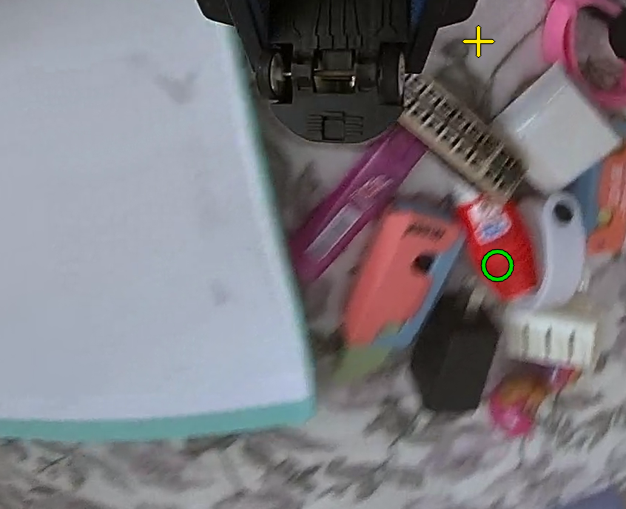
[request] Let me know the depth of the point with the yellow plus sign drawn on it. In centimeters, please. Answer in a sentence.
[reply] Seen from the camera, the point with the yellow plus sign drawn on it lies at a depth of 16.9 centimeters.
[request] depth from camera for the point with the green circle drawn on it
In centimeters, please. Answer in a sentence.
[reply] The estimated depth of the point with the green circle drawn on it from the camera is 19.3 centimeters.
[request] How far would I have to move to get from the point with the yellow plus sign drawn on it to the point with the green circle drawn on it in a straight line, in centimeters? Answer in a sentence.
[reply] Between the point with the yellow plus sign drawn on it and the point with the green circle drawn on it, the distance is 10.0 centimeters.
